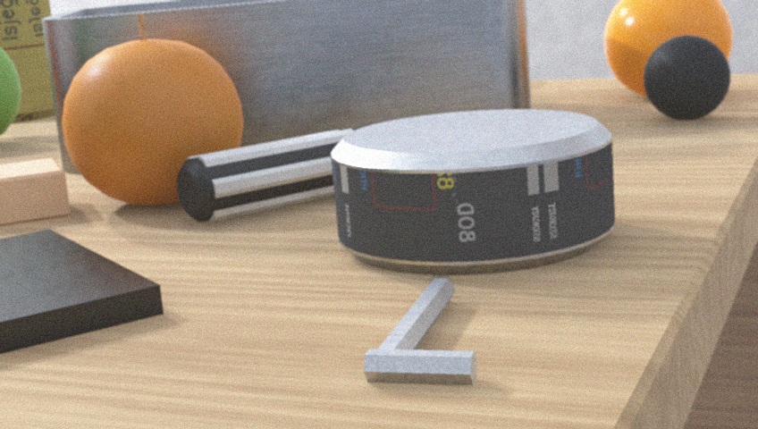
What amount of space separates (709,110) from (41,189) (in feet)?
0.984

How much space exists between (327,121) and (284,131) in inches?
0.81

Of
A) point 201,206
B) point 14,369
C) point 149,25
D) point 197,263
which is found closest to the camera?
point 14,369

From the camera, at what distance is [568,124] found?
0.348 metres

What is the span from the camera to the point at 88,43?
0.522 m

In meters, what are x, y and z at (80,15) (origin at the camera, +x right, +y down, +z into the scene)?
(-0.158, -0.105, 0.618)

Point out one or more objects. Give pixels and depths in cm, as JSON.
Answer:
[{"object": "hex key", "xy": [408, 338], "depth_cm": 26.1}, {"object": "ball", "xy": [686, 78], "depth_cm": 53.0}]

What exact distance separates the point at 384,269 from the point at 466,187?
39mm

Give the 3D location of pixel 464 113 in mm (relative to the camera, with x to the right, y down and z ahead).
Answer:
(28, -34, 389)

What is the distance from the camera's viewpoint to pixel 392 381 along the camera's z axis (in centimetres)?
24.9

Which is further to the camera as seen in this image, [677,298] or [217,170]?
[217,170]

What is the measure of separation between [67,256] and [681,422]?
0.604 ft

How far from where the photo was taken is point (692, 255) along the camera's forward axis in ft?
1.075

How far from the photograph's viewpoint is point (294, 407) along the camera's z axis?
0.791 ft

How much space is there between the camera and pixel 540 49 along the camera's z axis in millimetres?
3489

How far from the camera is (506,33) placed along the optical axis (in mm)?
547

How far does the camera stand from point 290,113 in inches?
21.23
